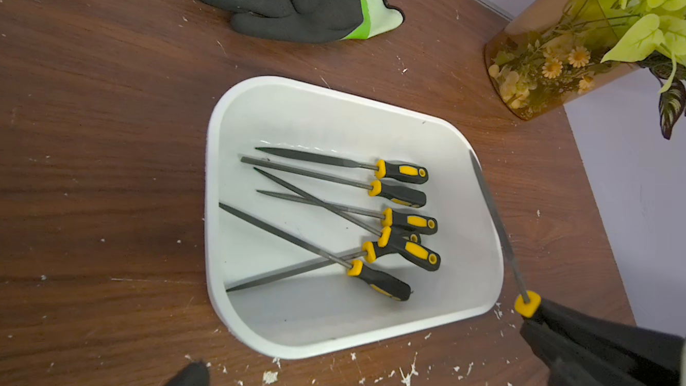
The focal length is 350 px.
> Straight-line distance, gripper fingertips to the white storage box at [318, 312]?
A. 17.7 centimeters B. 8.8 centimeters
A
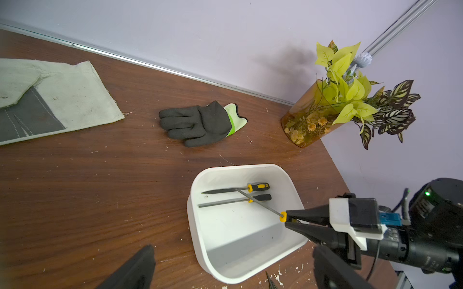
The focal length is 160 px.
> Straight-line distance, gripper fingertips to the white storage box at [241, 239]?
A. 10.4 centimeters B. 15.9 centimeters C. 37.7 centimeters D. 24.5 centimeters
D
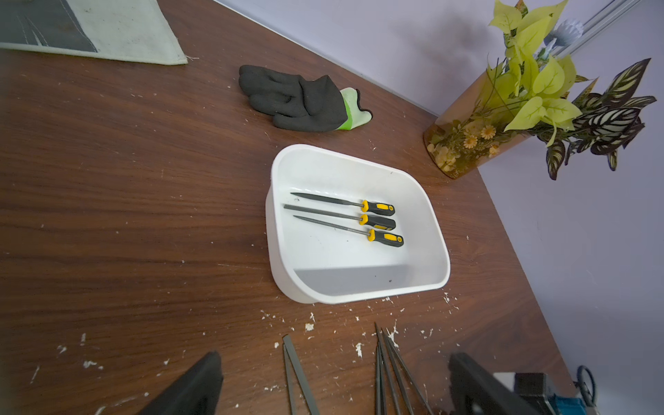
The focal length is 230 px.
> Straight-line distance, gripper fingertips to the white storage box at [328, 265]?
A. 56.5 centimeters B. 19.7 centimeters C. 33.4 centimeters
B
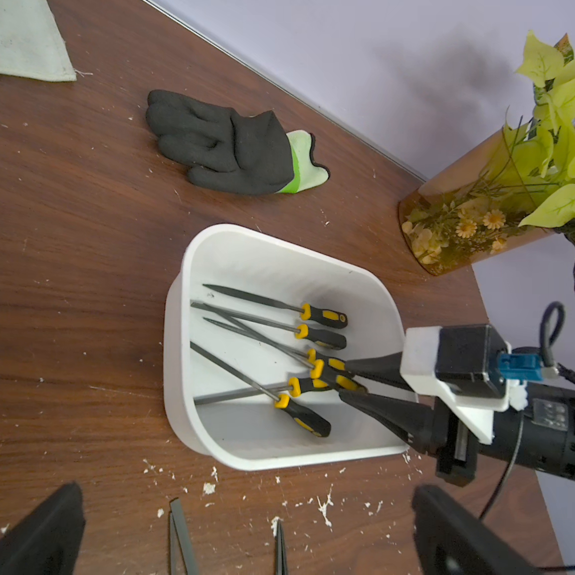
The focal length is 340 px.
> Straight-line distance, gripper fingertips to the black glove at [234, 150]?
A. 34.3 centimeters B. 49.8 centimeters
A
